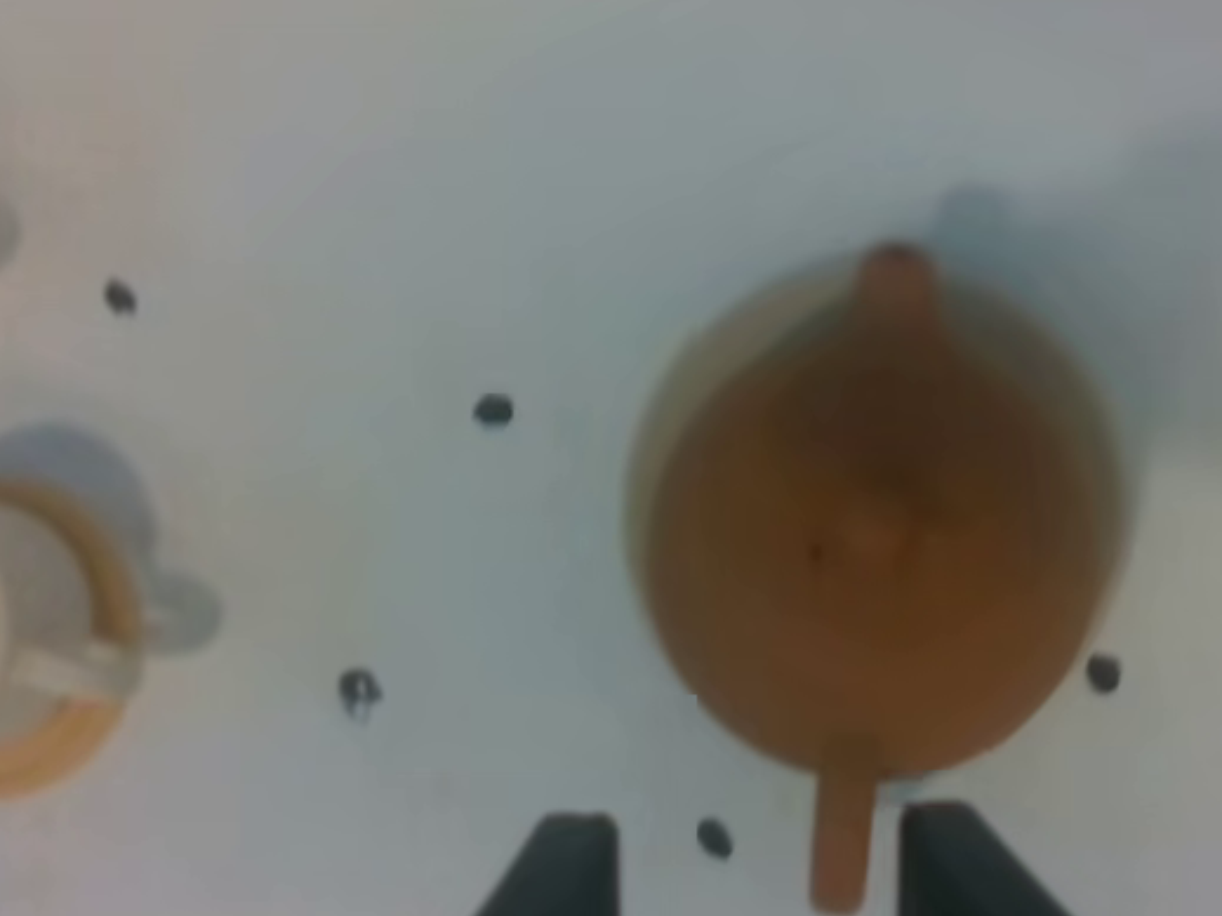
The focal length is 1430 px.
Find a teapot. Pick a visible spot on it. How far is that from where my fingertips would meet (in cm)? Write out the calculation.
Where the fingertips would meet: at (732, 866), depth ~ 12.0 cm
Teapot: at (874, 533), depth ~ 25.1 cm
Ahead = object depth - fingertip depth = 25.1 - 12.0 = 13.1 cm
Right of the fingertips ~ 2.7 cm
Down from the fingertips ~ -2.6 cm
Straight-line distance = sqrt(ahead**2 + right**2 + down**2) = sqrt(13.1**2 + 2.7**2 + (-2.6)**2) = 13.6 cm
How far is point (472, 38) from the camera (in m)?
0.334
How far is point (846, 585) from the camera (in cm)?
25.0
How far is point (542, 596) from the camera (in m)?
0.327
